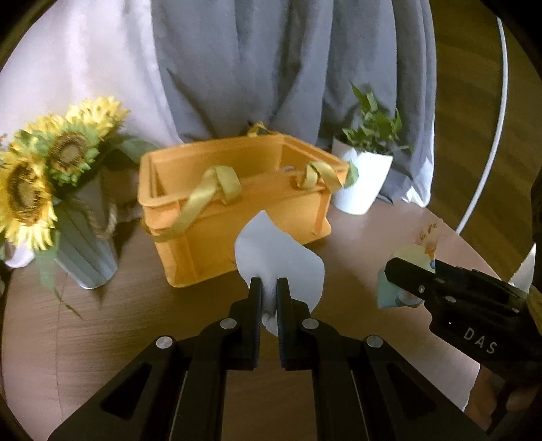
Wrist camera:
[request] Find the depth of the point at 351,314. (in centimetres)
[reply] 25.7 centimetres
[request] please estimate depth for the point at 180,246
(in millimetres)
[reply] 232 millimetres
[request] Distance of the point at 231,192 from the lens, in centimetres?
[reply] 20.9 centimetres
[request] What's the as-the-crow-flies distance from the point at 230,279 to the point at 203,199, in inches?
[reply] 5.5 inches
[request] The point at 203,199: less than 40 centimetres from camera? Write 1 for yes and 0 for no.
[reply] 1
